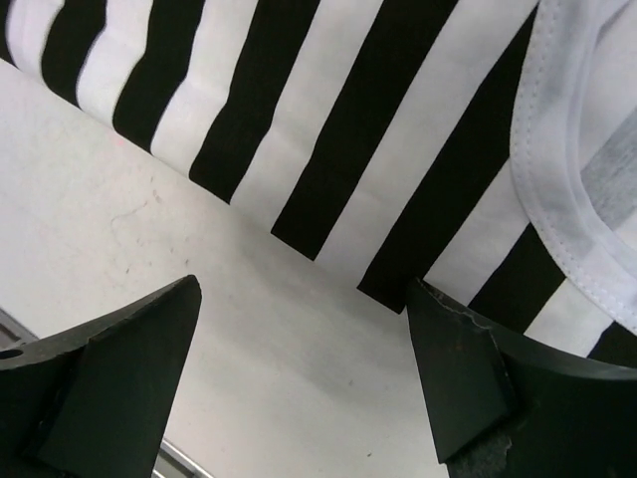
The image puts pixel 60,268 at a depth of 8.8 inches.
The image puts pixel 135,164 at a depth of 6.9 inches.
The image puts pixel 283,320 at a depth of 7.1 inches.
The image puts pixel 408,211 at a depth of 5.5 inches.
